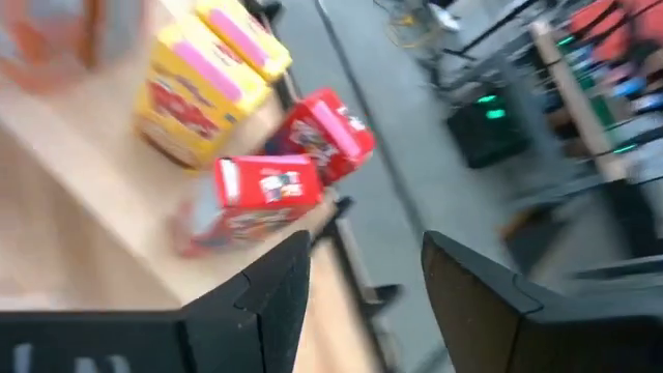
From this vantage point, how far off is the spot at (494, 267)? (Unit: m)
approx. 0.08 m
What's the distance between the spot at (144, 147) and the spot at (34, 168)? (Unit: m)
approx. 0.17 m
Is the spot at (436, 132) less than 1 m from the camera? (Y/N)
N
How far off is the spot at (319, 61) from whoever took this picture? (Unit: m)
approx. 2.12 m
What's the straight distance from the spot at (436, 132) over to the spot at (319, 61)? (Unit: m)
approx. 1.13 m
